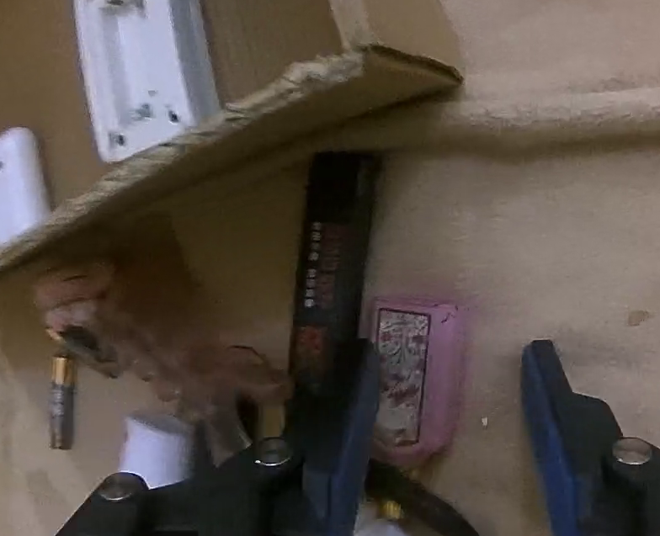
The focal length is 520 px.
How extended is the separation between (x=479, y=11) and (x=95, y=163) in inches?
5.96

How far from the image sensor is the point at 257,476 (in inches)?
3.14

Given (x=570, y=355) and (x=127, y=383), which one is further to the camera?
(x=127, y=383)

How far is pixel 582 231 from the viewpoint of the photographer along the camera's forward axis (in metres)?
0.114

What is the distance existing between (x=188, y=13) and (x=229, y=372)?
11.0 centimetres

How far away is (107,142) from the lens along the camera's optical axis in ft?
0.535

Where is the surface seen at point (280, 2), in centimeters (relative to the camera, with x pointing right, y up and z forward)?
(-1.9, 8.1, 14.6)

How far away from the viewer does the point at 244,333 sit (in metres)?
0.159

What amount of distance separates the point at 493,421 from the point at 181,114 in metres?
0.123

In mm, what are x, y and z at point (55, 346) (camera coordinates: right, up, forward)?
(-124, -36, 206)

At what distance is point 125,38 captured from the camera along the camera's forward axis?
0.150 meters

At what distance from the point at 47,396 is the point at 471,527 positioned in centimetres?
19.0

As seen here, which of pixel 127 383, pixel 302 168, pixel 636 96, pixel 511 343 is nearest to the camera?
pixel 636 96

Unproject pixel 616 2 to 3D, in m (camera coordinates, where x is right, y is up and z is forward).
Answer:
(0.073, 0.070, 0.108)

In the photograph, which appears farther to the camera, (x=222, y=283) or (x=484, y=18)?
(x=222, y=283)

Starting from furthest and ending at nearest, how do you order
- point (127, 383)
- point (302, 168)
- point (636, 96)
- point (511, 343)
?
point (127, 383) → point (302, 168) → point (511, 343) → point (636, 96)

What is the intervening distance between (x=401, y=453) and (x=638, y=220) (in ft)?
0.273

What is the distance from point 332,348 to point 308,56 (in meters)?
0.084

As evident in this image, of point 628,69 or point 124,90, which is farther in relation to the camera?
point 124,90

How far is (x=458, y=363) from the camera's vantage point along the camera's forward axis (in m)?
0.126

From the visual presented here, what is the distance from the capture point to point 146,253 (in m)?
0.176

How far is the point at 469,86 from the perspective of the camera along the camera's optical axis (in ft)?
0.414

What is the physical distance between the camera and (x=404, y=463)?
0.420 feet
